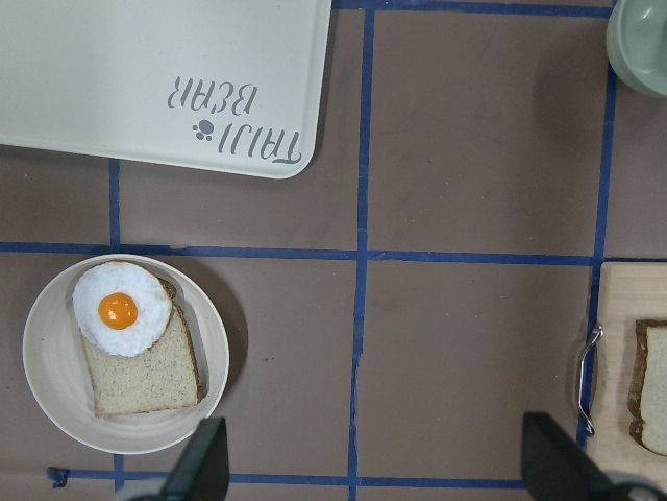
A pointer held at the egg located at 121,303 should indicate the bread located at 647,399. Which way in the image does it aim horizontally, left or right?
right
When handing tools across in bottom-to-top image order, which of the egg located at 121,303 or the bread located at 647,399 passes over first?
the bread
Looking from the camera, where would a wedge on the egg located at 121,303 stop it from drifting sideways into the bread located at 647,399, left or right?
right
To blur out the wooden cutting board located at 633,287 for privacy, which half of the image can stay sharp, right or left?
left
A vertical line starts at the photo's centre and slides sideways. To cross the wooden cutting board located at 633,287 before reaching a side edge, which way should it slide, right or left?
right
